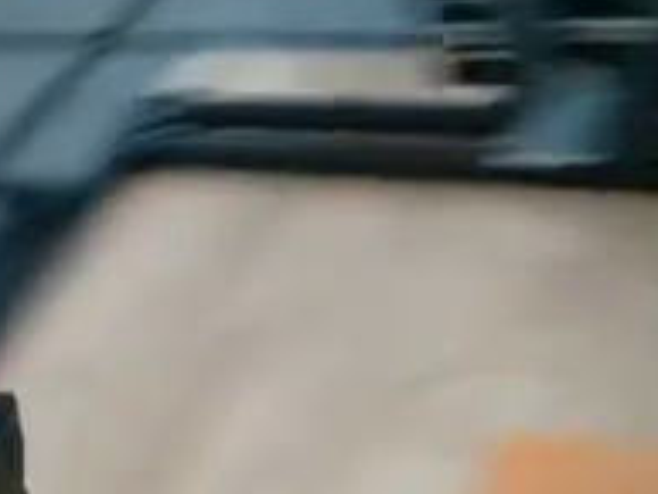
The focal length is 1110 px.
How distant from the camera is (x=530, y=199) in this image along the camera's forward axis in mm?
730

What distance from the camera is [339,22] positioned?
264.4 cm

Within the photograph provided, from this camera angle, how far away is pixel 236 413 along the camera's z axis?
611 mm

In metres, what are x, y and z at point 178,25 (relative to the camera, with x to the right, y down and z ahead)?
(-0.386, -0.561, 2.766)

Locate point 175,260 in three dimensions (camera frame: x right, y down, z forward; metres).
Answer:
(-0.104, 0.009, 0.730)

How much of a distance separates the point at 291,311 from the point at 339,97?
22.5cm

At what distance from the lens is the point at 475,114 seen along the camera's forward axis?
2.589 ft

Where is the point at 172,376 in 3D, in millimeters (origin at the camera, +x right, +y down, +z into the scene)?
(-93, 76, 643)

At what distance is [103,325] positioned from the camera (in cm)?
68.7

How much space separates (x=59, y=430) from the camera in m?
0.618

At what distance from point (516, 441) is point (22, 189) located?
0.403 metres

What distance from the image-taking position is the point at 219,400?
62.2 cm

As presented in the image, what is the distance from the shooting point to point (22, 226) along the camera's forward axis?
0.770 meters

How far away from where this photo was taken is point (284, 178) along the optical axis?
0.786 meters

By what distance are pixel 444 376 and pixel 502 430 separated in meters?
0.050
